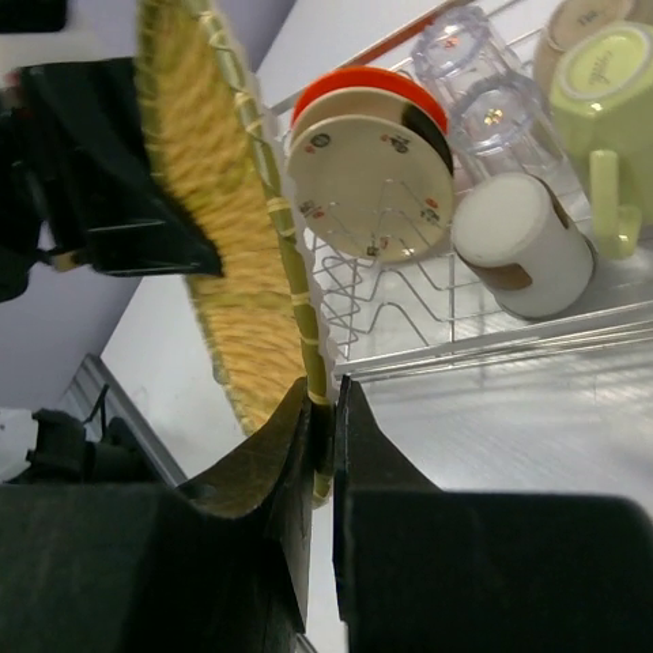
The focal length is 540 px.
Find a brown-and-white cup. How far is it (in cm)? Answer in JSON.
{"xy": [521, 245], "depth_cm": 31.6}
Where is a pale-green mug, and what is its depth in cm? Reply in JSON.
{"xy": [630, 116], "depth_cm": 28.6}
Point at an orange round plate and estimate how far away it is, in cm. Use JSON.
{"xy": [365, 82], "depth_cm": 43.0}
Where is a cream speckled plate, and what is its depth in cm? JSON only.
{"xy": [372, 191], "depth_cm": 47.9}
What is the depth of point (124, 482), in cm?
65.2
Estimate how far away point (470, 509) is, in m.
0.033
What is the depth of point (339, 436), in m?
0.102
